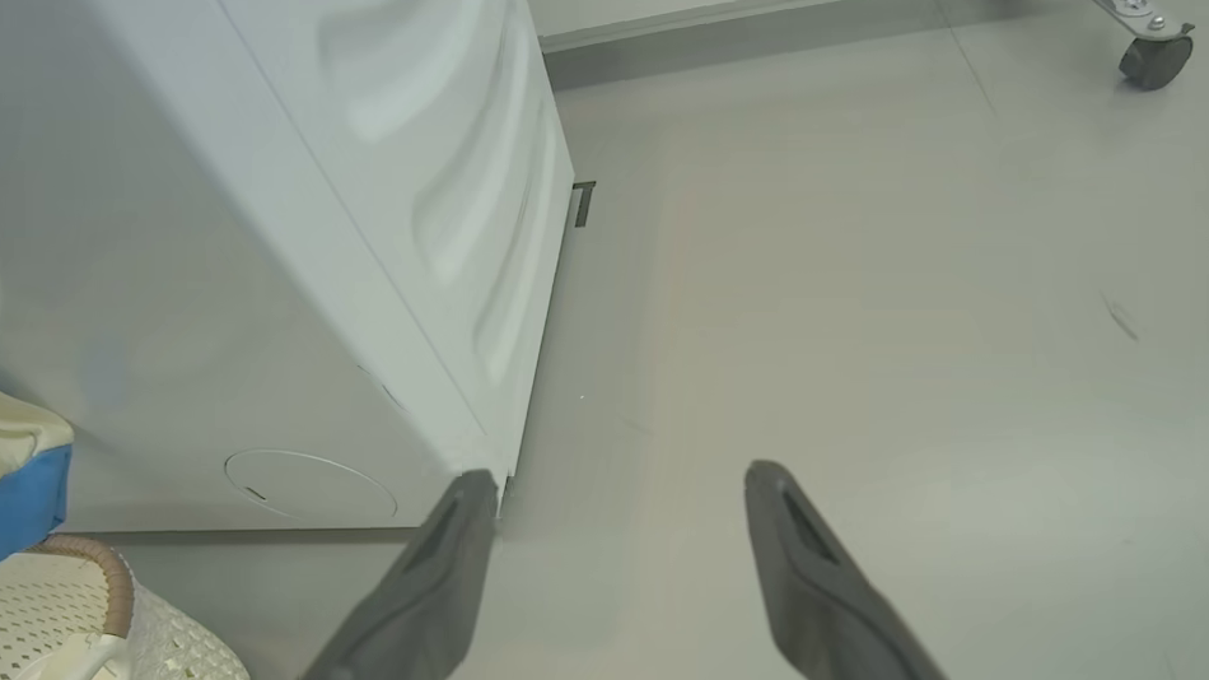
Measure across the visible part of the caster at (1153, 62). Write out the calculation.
True size ≈ 6.1 cm
Endpoints: (1120, 66), (1186, 60)
Size in pixels = √((1186 − 1120)² + (66 − 60)²) = 66 px
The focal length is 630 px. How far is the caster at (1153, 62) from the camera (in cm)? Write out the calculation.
Distance = focal length × true size ÷ size in pixels = 630 × 6.1 ÷ 66 = 58.2 cm
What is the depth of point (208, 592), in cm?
47.7
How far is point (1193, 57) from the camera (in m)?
0.647
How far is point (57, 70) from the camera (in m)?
0.184
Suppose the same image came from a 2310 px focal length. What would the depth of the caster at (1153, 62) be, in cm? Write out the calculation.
Distance = focal length × true size ÷ size in pixels = 2310 × 6.1 ÷ 66 = 213.5 cm
